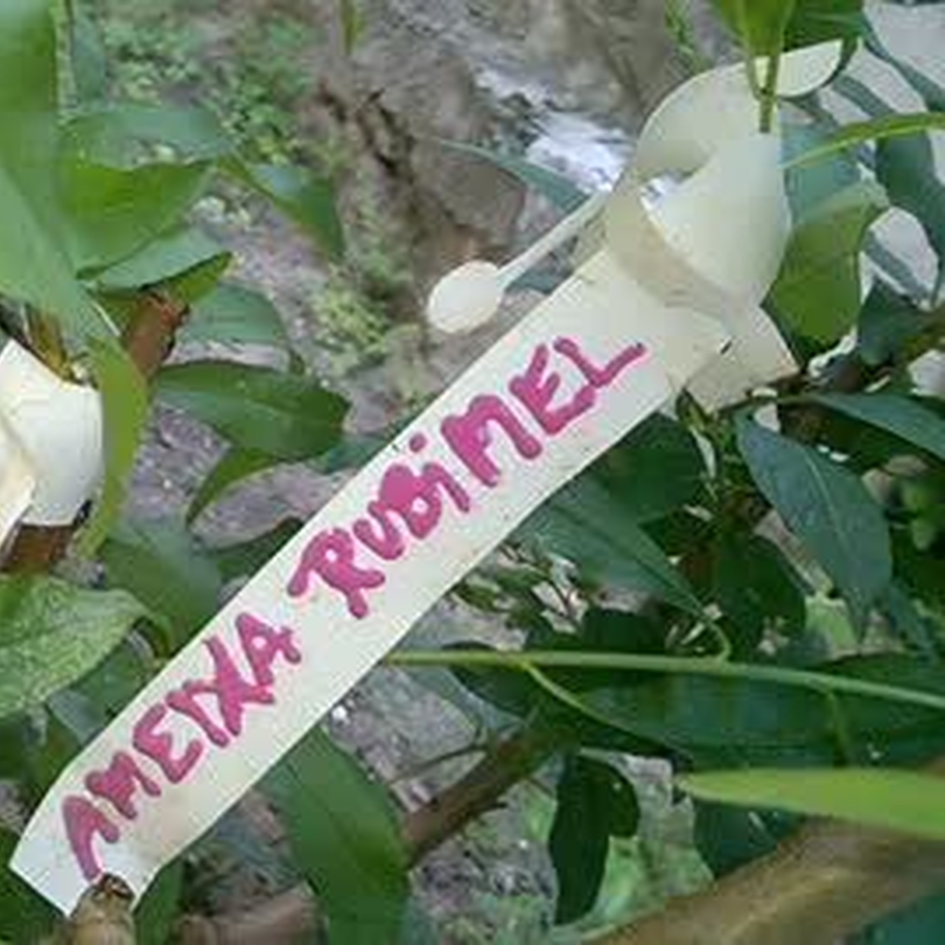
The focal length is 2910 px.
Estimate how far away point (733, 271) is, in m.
0.443
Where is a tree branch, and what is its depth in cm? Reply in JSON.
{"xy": [148, 362], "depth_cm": 47.8}
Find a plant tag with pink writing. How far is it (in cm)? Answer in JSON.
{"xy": [453, 481], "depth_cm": 45.2}
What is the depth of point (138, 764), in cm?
46.8
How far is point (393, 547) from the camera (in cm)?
45.5
